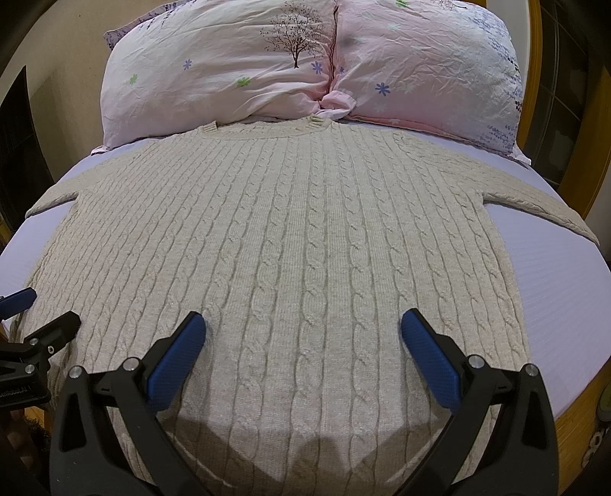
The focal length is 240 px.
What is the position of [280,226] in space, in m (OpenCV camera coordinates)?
(-0.015, -0.015, 0.148)

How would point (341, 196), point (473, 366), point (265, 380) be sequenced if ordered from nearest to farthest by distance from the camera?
point (473, 366)
point (265, 380)
point (341, 196)

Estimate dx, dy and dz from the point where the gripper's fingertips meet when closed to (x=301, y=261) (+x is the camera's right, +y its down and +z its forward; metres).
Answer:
(-0.003, -0.030, -0.001)

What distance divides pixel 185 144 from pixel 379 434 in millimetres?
358

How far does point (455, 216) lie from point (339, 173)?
0.109 meters

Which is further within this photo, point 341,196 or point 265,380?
point 341,196

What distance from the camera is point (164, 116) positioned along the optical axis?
306 millimetres

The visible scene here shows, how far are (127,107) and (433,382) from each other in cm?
54.5

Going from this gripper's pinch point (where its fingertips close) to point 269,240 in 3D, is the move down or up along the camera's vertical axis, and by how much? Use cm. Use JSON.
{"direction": "up", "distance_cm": 4.2}

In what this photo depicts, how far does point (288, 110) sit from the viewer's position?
32.0 centimetres

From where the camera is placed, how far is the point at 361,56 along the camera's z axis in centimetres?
27.7

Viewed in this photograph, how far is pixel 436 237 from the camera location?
142mm

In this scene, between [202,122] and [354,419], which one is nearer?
[354,419]

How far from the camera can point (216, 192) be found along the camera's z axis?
0.178 m

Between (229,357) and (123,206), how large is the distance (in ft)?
0.603

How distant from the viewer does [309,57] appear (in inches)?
11.04

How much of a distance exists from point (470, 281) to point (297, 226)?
0.383ft

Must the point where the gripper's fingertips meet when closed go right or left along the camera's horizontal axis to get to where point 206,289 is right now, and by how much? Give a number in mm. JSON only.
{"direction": "left", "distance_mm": 52}

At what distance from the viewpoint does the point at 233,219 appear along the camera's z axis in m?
0.154

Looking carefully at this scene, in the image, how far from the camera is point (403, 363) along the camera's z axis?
87 mm

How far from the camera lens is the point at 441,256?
13.0 cm

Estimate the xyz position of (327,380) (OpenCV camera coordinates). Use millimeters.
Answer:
(10, 53, 84)

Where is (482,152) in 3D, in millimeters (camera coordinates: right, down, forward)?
(332, -182, 310)

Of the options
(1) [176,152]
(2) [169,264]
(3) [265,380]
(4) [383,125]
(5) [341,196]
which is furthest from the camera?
(4) [383,125]

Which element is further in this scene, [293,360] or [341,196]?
[341,196]

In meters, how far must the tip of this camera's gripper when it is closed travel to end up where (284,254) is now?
0.036

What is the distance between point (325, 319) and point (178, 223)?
123 mm
